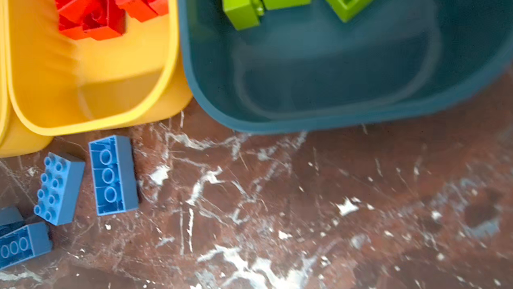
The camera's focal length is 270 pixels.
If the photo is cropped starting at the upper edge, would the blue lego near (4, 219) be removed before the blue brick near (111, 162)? no
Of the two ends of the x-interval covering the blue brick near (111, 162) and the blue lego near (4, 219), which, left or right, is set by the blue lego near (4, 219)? left
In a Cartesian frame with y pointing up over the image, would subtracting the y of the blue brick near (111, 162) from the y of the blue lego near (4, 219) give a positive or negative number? negative
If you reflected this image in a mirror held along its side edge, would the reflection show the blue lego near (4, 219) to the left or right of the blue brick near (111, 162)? right
